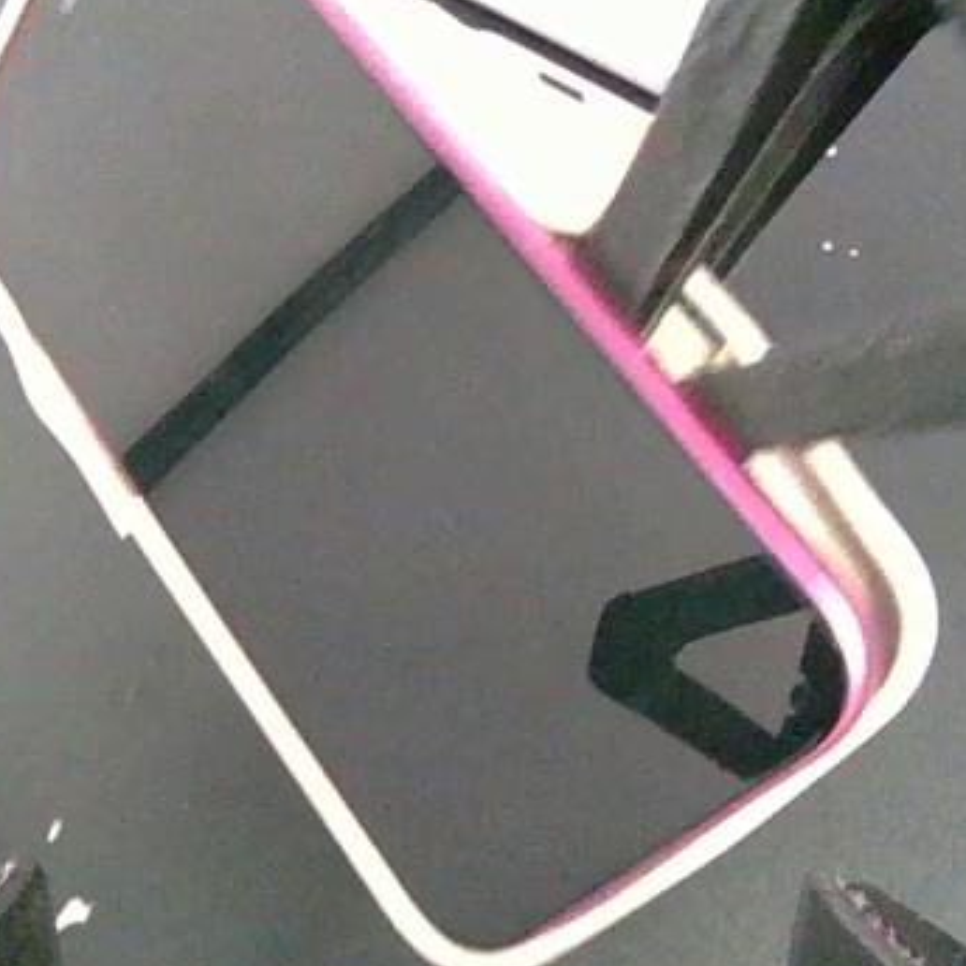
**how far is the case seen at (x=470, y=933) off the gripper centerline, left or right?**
Right 6 mm.

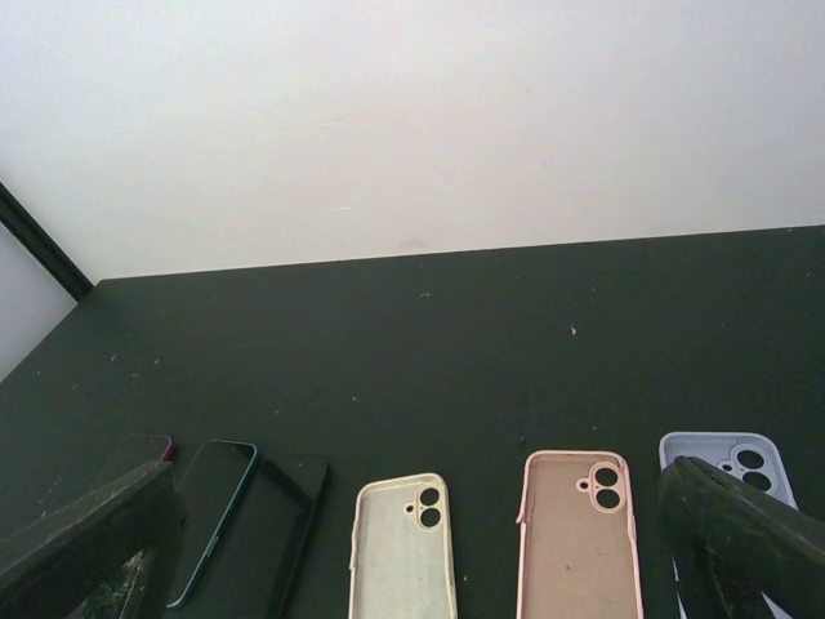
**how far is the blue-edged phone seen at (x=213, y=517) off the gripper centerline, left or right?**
Left 179 mm.

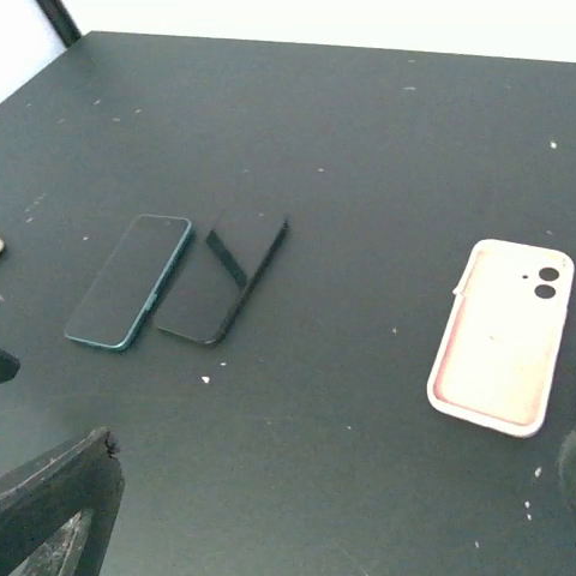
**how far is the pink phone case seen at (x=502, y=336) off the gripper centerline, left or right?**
Right 122 mm.

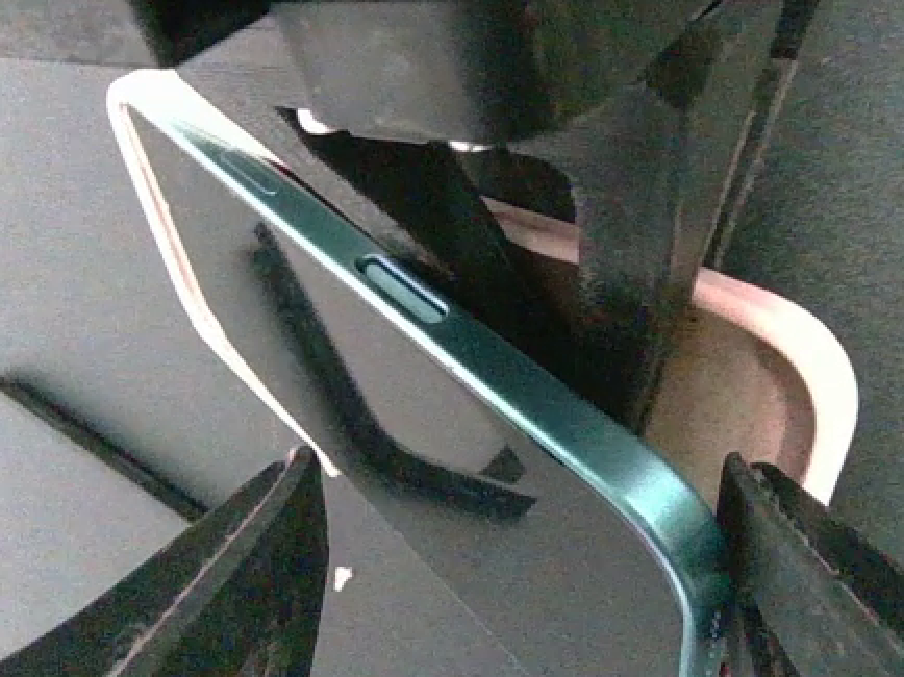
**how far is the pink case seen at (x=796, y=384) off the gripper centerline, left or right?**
Right 32 mm.

